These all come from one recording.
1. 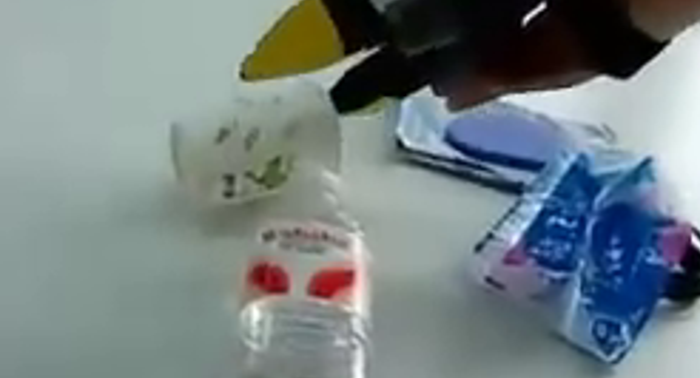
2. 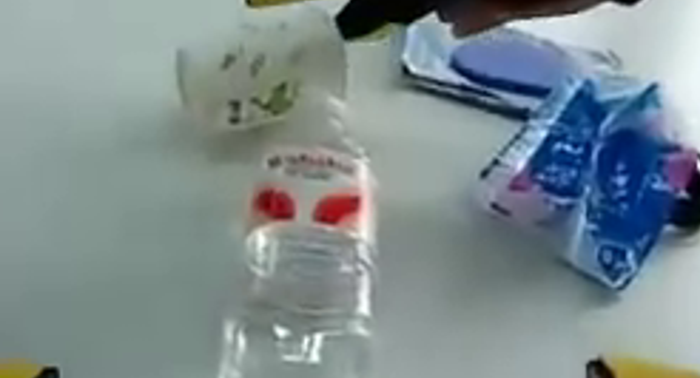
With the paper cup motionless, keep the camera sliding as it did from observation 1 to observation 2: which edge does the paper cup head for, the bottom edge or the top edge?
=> The top edge.
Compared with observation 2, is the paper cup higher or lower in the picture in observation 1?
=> Lower.
